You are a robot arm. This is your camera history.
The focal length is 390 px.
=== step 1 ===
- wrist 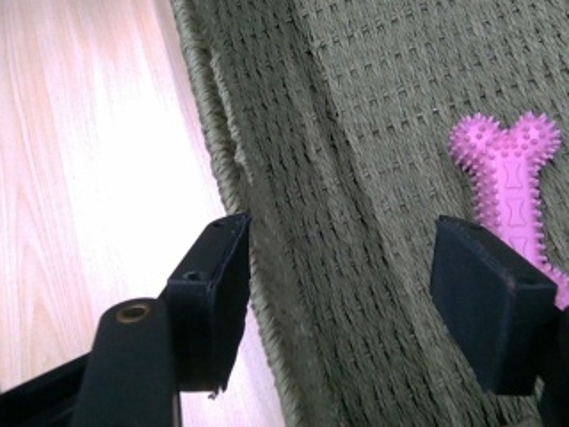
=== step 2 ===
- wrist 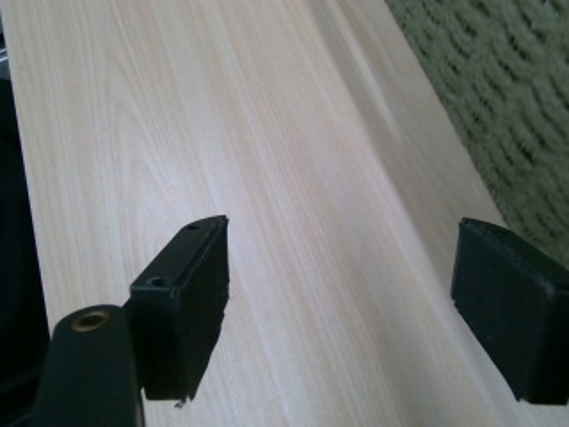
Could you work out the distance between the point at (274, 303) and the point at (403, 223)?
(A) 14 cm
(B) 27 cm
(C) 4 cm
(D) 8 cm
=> D
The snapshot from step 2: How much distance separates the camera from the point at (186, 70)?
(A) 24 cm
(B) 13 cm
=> A
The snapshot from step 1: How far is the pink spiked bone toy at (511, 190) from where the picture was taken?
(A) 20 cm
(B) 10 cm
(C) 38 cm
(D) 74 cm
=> A
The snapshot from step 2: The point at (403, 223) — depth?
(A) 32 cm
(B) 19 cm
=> B
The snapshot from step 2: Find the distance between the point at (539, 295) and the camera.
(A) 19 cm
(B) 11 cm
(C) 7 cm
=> C
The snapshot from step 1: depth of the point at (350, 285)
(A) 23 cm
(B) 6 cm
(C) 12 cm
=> A
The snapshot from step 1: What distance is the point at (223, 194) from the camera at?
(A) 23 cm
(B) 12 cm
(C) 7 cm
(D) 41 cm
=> B
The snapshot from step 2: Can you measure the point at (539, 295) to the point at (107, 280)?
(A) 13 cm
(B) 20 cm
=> B
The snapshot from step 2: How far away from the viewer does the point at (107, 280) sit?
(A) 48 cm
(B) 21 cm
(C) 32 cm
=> B
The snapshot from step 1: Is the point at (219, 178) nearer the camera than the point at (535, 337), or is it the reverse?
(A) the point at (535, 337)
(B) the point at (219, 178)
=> A
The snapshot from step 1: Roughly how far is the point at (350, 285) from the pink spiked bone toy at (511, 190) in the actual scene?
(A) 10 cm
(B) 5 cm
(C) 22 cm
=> A
